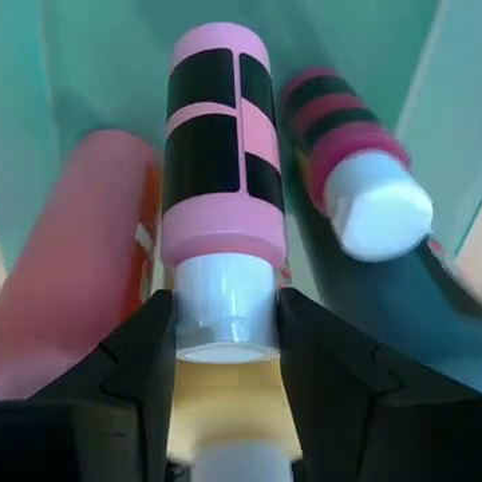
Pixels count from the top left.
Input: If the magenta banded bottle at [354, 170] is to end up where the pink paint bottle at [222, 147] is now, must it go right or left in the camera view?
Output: Left.
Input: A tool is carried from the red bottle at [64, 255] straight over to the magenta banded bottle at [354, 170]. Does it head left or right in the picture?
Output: Right.
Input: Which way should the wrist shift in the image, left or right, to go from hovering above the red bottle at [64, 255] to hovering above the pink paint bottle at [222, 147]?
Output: Right.
